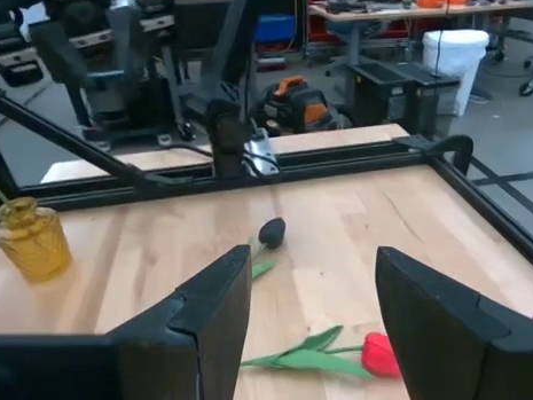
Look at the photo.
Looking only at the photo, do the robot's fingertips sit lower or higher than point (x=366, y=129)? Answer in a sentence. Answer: In the photo, the robot's fingertips appear lower than point (x=366, y=129).
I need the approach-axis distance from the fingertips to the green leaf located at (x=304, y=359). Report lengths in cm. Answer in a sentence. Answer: Projected onto the approach axis, the distance from the fingertips to the green leaf located at (x=304, y=359) comes to 18.6 centimeters.
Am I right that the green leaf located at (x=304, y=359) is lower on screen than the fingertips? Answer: Yes.
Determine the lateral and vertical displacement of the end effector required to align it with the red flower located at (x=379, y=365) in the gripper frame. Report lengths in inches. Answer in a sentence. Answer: To line the gripper up with the red flower located at (x=379, y=365) in its own frame, it should move 3.2 inches to the right and 8.5 inches down.
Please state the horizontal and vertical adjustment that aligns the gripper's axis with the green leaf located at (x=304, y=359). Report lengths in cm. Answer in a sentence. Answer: The sideways and vertical offset from the gripper's axis to the green leaf located at (x=304, y=359) is 1.1 centimeters to the right and 22.1 centimeters down.
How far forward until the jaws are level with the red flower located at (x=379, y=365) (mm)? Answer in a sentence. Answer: Along the gripper's pointing direction, the red flower located at (x=379, y=365) lies ahead of the fingertips by 175 millimeters.
